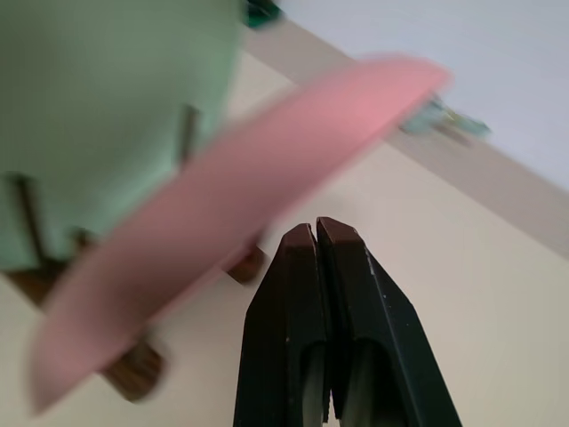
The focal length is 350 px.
For this image, determine the depth of point column 396, row 305.
about 67 mm
Range to point column 355, row 385?
about 63 mm
Along the viewing direction, how far away is point column 420, row 349?
about 60 mm
How far is point column 325, row 289 from where the picture was taken?
about 74 mm
In this picture, how far from the camera is point column 417, row 324?
about 64 mm
What's the camera's distance to point column 116, row 350?
about 82 mm
What's the distance to point column 306, row 296 from the camera position?
about 66 mm
